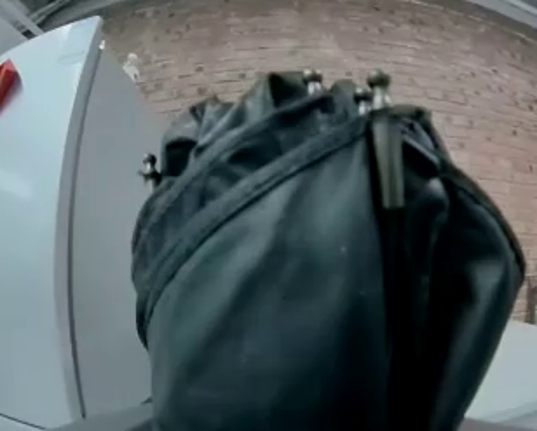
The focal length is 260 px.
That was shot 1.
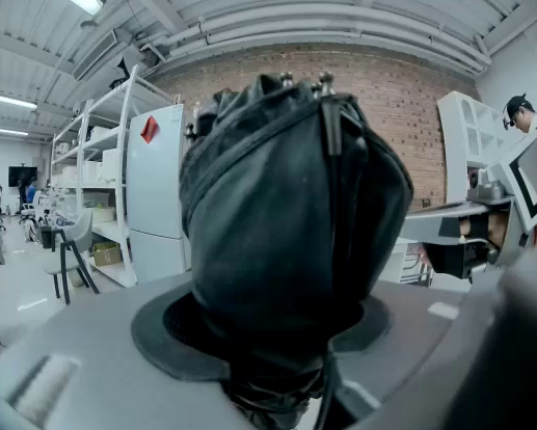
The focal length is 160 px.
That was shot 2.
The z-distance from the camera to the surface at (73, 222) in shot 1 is 448 mm.
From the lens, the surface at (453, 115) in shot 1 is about 1057 mm away.
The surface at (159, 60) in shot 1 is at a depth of 1188 mm.
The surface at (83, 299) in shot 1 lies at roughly 443 mm from the camera.
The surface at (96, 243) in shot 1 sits 513 mm from the camera.
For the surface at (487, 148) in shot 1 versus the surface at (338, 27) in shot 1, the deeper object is the surface at (338, 27) in shot 1.
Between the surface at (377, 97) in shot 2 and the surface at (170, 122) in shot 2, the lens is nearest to the surface at (170, 122) in shot 2.
